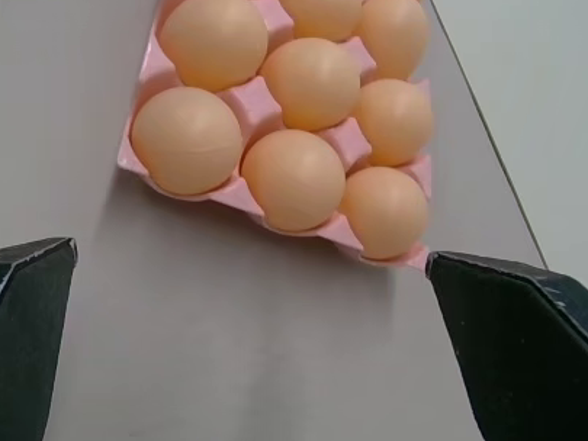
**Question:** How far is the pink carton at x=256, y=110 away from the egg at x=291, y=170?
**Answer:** 3.1 cm

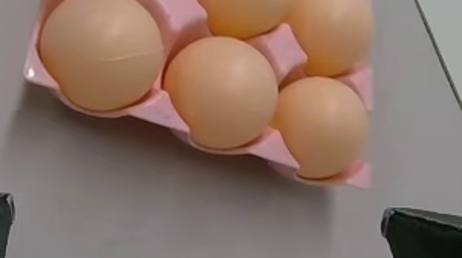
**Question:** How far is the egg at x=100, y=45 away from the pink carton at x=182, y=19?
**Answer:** 4.1 cm

